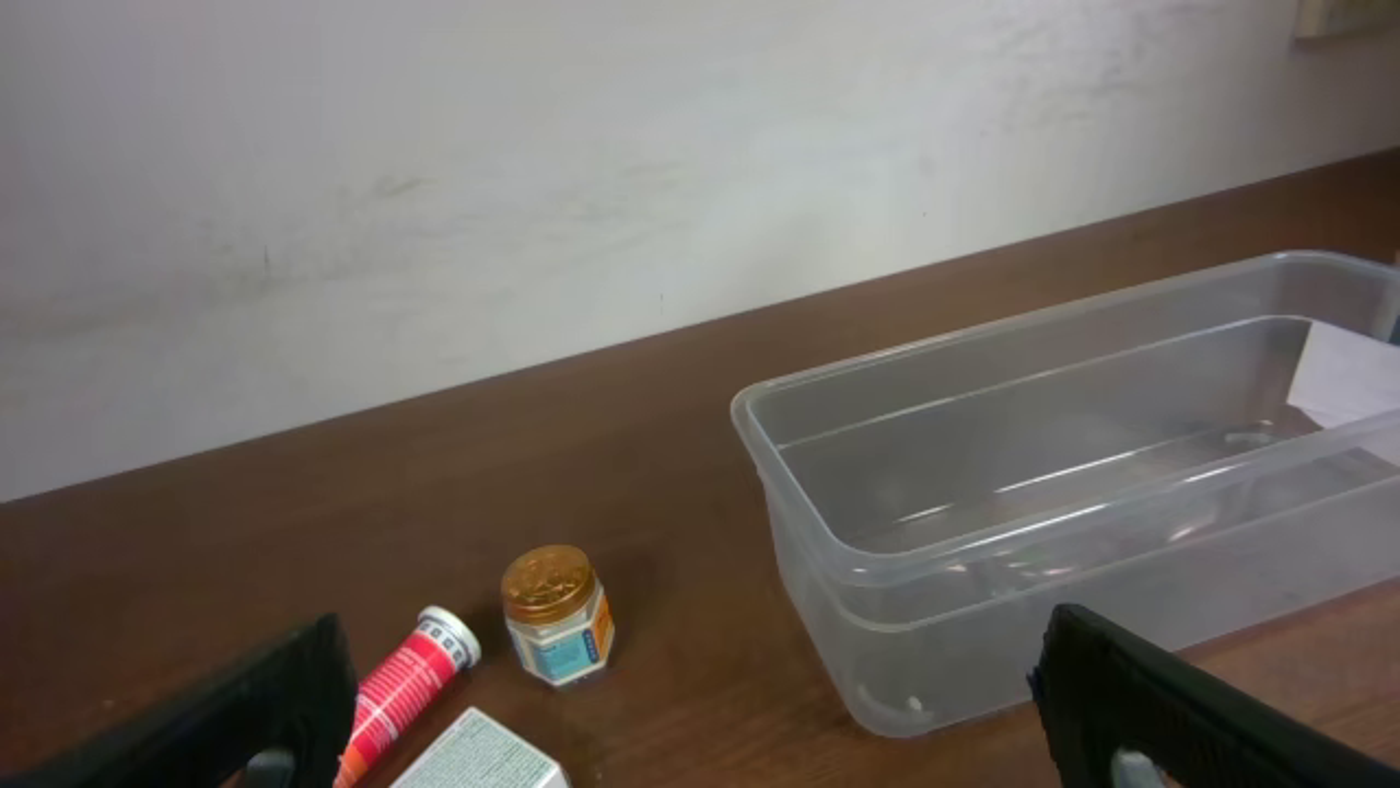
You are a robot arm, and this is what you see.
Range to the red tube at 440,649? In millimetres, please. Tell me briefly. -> From the viewpoint of this photo, the red tube at 440,649 is 308 mm away.
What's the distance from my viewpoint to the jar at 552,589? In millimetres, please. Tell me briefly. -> Relative to the camera, the jar at 552,589 sits at a depth of 295 mm.
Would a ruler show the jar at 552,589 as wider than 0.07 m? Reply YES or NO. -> NO
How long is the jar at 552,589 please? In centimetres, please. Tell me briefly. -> The longest side of the jar at 552,589 is approximately 5.9 cm.
